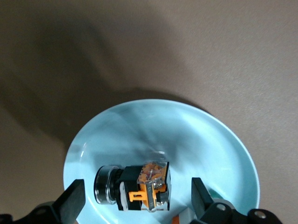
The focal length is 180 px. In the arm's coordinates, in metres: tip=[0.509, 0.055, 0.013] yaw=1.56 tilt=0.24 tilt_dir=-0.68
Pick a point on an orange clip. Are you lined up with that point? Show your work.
Orange clip: pixel (145, 195)
Going straight down, the gripper lands at: (139, 182)
Error right in the picture ≈ 0.009 m
Error up in the picture ≈ 0.002 m
Picture right, in the arm's axes = (cos(yaw), sin(yaw)) = (cos(1.56), sin(1.56)) = (0.011, 1.000)
Picture up, in the arm's axes = (-sin(yaw), cos(yaw)) = (-1.000, 0.011)
Move = error right × picture right + error up × picture up = 0.009 × (0.011, 1.000) + 0.002 × (-1.000, 0.011) = (-0.002, 0.009) m
New position = tip + move = (0.509, 0.055) + (-0.002, 0.009) = (0.507, 0.064) m
Length of the move = √((-0.002)² + 0.009²) = 0.009 m
Lined up (within 0.02 m)? 0.009 < 0.02, so yes
